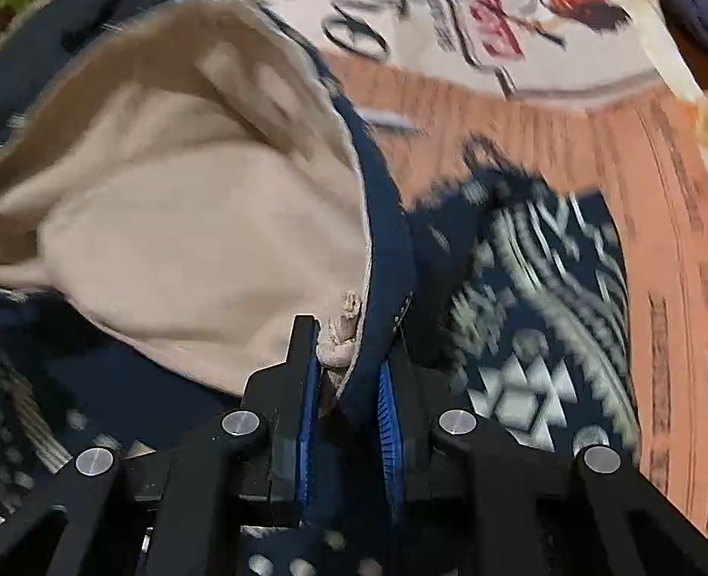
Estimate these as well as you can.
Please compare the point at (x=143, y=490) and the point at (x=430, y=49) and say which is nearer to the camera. the point at (x=143, y=490)
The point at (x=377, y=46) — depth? 31.8 centimetres
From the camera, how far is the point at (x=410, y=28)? 32.9 centimetres
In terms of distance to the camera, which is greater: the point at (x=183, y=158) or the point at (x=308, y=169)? the point at (x=183, y=158)
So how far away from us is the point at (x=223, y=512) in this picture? 6.2 centimetres
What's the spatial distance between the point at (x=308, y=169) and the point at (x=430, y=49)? 22.6 centimetres
